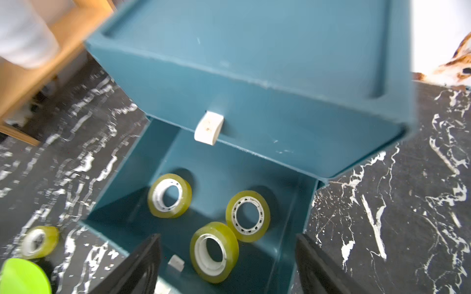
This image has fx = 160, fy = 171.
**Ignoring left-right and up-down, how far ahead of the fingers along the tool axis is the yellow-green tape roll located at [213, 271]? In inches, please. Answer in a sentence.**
The gripper's remaining advance to be level with the yellow-green tape roll located at [213, 271] is 1.3 inches.

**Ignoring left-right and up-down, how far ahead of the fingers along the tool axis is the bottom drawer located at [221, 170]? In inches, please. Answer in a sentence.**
The gripper's remaining advance to be level with the bottom drawer located at [221, 170] is 4.7 inches.

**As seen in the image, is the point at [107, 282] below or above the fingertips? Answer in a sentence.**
In the image, the point at [107, 282] is below the fingertips.

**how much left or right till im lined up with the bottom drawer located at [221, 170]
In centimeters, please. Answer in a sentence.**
The lateral move that lines the hand up with the bottom drawer located at [221, 170] is 1.1 centimeters left.

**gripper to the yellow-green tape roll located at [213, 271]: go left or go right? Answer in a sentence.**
Relative to my fingers, the yellow-green tape roll located at [213, 271] is on my left.

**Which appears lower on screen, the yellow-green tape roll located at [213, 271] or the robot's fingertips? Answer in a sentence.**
In the image, the yellow-green tape roll located at [213, 271] appears lower than the robot's fingertips.

